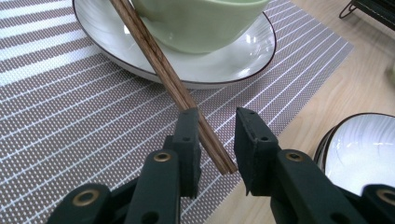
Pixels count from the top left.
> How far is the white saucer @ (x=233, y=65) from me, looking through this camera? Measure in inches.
7.5
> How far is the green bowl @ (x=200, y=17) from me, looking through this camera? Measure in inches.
5.1
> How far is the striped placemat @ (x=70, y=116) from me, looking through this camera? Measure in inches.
5.3
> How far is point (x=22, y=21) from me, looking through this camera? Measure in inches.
6.6
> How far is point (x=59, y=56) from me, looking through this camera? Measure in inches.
6.2
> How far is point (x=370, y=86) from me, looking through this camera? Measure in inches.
10.1
